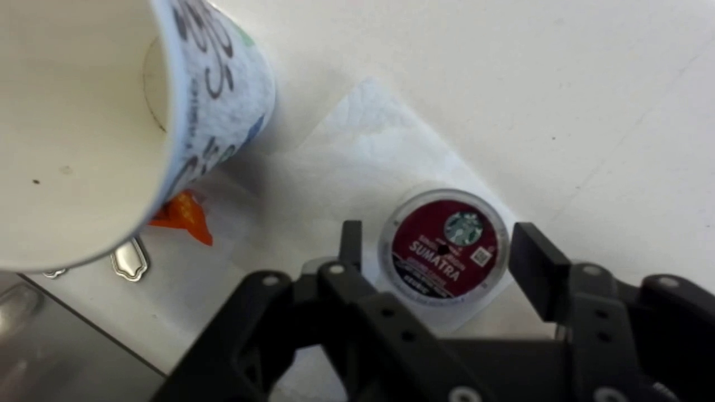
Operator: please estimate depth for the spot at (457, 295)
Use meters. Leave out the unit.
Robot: 0.161
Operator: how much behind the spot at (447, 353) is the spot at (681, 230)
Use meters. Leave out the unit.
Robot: 0.114
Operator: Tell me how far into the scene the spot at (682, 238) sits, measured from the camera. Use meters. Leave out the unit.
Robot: 0.194
